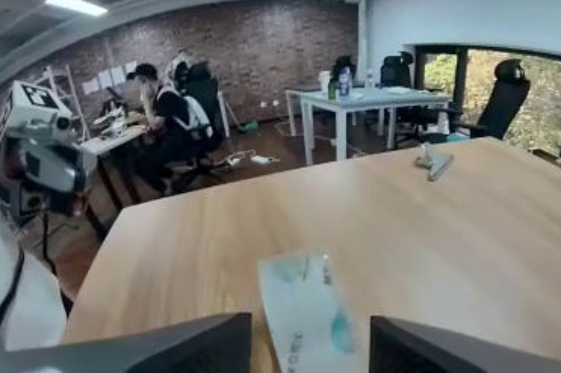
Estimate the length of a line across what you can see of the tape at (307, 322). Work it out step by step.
Physical size: about 5.0 cm
Edges: (269, 332), (345, 309)
Size in pixels = sqrt((345 - 269)^2 + (332 - 309)^2) = 79 px
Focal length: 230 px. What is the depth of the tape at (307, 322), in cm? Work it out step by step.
Depth = focal length * physical size / size in pixels = 230 * 5.0 / 79 = 14.6 cm
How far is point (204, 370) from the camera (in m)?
0.06
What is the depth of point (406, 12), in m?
2.68
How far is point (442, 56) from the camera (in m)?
2.65
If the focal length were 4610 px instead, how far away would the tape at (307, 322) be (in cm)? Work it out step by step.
Depth = focal length * physical size / size in pixels = 4610 * 5.0 / 79 = 291.8 cm
